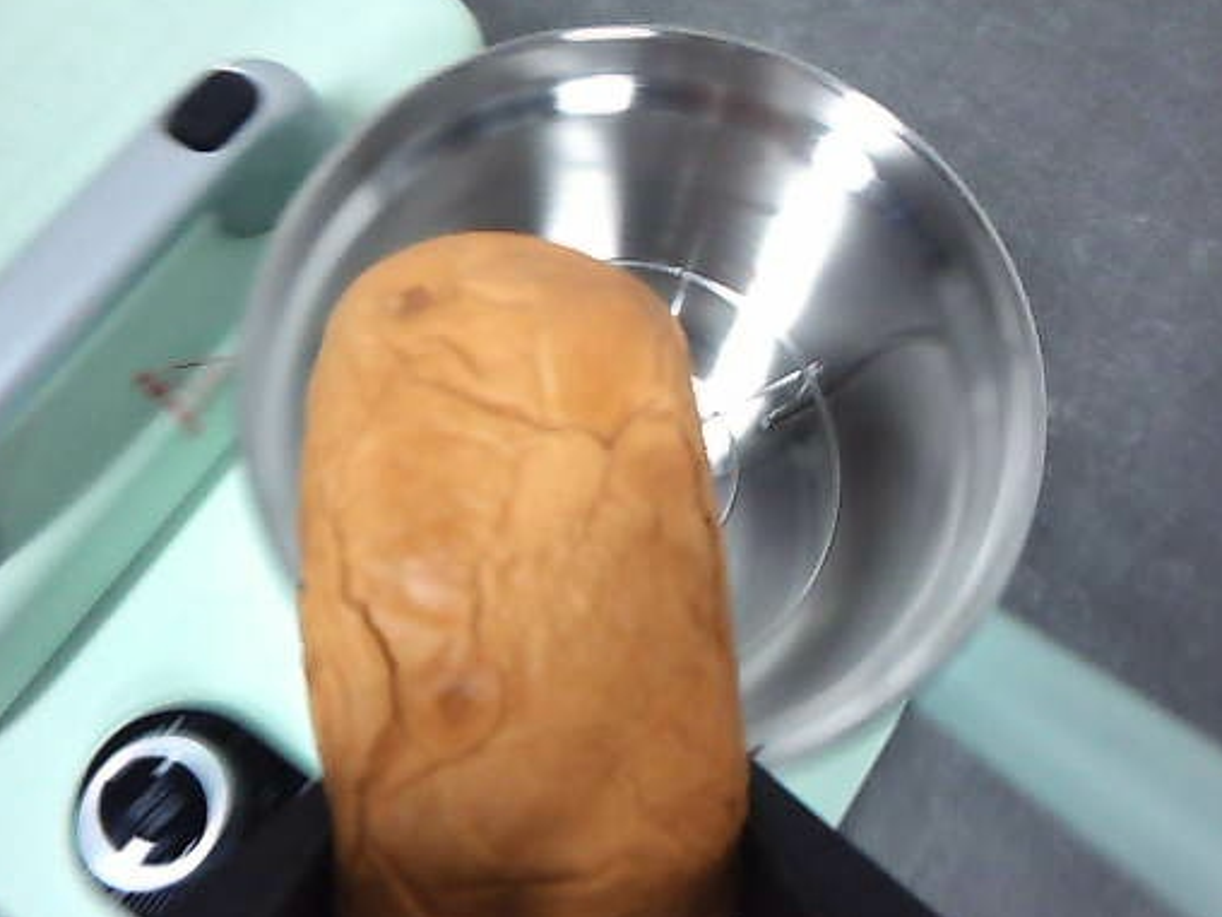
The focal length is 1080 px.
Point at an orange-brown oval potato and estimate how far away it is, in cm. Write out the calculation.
Position in the image: (518, 595)
Endpoints: (305, 657), (728, 608)
Span in pixels = √((728 − 305)² + (657 − 608)²) = 426 px
True span ≈ 4.1 cm
Depth = focal length × true span ÷ span in pixels = 1080 × 4.1 ÷ 426 = 10.4 cm
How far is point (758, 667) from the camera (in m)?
0.22
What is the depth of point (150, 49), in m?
0.28
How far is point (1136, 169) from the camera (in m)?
0.39
